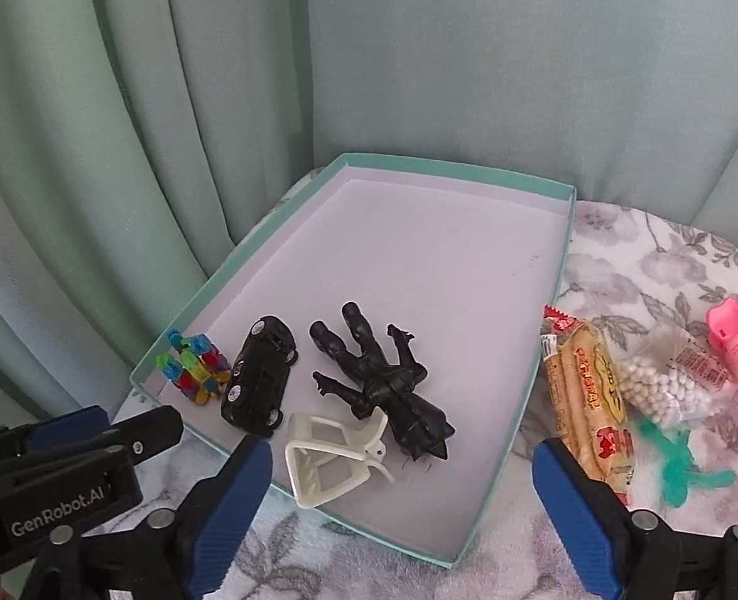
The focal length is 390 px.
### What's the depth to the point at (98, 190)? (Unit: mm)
211 mm

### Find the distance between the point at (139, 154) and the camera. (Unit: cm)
23.5 cm

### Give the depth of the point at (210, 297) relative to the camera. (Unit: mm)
277 mm

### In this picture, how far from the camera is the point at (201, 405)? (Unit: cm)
23.2 cm

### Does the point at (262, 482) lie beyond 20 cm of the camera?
Nope

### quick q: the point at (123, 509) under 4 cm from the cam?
Nope

